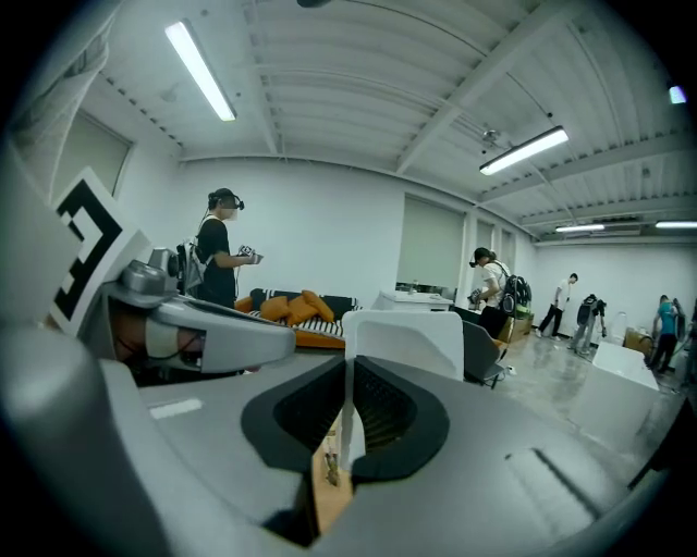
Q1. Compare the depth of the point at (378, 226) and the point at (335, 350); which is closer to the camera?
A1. The point at (335, 350).

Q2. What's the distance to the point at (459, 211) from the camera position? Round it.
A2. 283 cm.

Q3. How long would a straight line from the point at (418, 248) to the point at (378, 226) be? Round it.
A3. 84 cm.

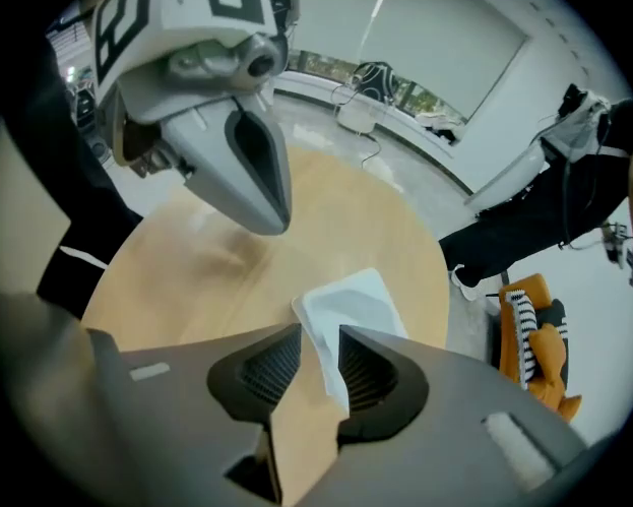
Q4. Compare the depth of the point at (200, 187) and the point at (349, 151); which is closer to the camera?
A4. The point at (200, 187).

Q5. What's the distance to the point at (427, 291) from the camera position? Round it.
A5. 23 cm.

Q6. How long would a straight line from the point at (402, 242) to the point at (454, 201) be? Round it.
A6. 200 cm.

